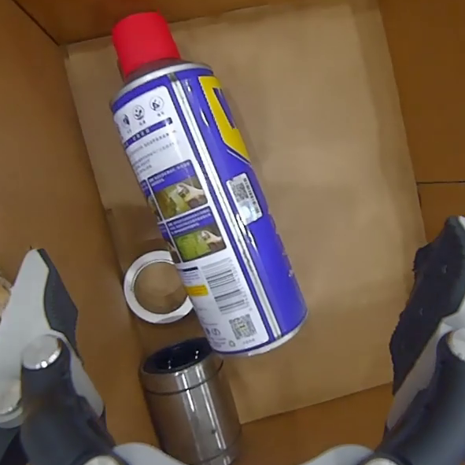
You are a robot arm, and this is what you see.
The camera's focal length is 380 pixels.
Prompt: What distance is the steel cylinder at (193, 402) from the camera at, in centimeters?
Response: The steel cylinder at (193, 402) sits about 21.8 centimeters away.

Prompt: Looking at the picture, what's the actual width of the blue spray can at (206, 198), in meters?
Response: About 0.059 meters.

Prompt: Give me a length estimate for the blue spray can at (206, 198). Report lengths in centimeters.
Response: Looks like 19.4 centimeters.

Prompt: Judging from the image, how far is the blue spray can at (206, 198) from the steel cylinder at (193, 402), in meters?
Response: I'd say 0.119 meters.

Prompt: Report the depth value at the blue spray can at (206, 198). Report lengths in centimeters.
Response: Its depth is about 19.4 centimeters.

